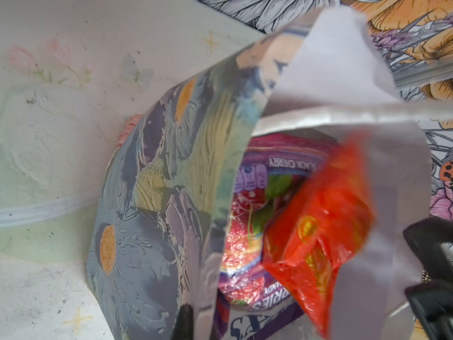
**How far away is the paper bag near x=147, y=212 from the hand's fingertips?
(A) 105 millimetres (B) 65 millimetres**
(B)

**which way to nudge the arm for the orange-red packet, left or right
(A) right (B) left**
(A)

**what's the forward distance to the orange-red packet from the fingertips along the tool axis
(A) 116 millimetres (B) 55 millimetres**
(B)

